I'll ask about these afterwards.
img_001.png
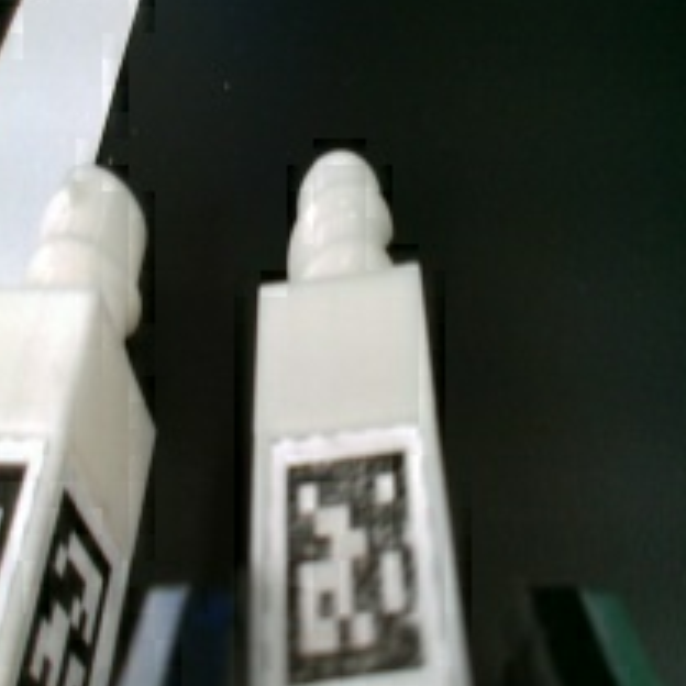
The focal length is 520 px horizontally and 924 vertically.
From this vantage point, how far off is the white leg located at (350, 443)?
79 mm

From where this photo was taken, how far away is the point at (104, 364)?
99 mm

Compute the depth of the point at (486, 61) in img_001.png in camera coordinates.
161 mm

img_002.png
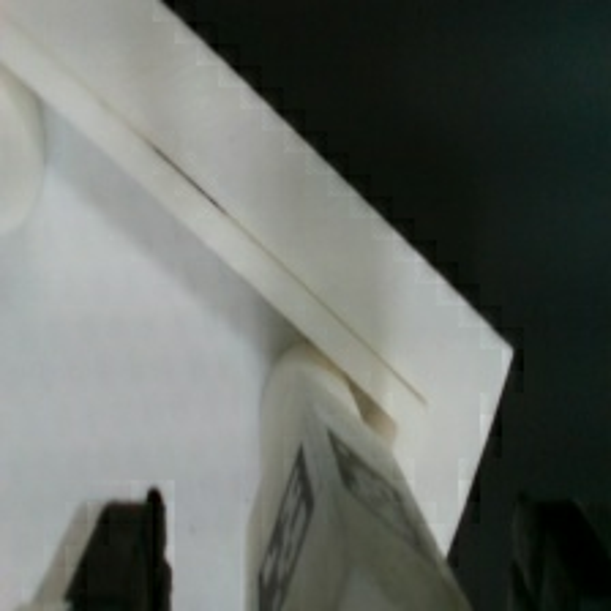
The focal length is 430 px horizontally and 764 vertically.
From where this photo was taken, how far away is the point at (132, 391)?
146 mm

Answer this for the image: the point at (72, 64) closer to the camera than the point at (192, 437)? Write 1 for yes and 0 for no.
1

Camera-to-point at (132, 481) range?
149 mm

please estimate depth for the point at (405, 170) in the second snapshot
151 mm

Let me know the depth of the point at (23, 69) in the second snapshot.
112 mm

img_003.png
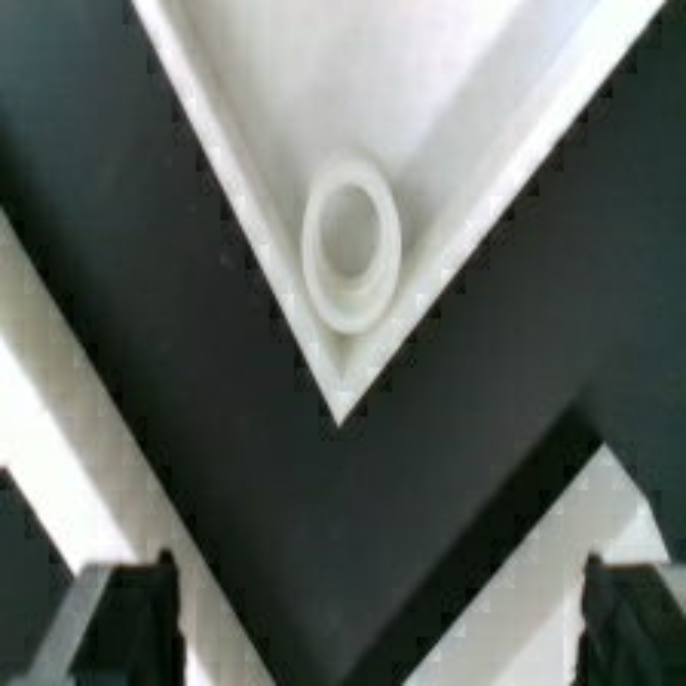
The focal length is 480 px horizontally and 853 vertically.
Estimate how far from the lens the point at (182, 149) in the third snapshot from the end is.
155 mm

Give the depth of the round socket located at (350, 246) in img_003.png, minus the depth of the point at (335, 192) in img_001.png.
80 mm

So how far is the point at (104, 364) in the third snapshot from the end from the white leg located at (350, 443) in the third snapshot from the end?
50 mm

